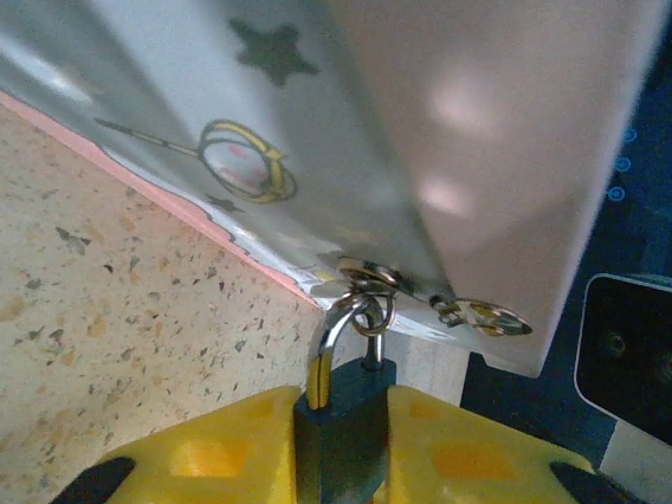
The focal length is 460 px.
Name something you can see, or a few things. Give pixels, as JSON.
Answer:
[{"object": "tin box", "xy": [346, 101]}]

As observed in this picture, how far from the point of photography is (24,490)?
3.06 inches

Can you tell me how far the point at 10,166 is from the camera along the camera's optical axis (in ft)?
0.215

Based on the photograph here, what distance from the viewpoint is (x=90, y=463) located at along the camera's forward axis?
89 millimetres

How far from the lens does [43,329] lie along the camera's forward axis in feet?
0.246

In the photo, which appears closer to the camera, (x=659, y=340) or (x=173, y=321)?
(x=173, y=321)

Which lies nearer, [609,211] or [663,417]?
[663,417]

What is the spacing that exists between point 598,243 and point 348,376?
58.3 cm

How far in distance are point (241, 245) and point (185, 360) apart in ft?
0.098

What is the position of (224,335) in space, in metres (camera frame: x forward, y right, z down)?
(0.119, -0.029, 0.021)

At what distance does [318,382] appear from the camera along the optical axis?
0.264ft

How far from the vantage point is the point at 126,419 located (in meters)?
0.095

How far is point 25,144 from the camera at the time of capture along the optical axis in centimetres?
6.7

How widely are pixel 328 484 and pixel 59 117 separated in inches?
2.91

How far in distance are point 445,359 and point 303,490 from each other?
36.2cm

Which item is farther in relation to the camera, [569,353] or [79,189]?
[569,353]

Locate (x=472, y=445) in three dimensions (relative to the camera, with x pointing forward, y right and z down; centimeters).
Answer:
(7.0, 2.1, 2.9)

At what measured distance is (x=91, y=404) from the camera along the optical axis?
86mm
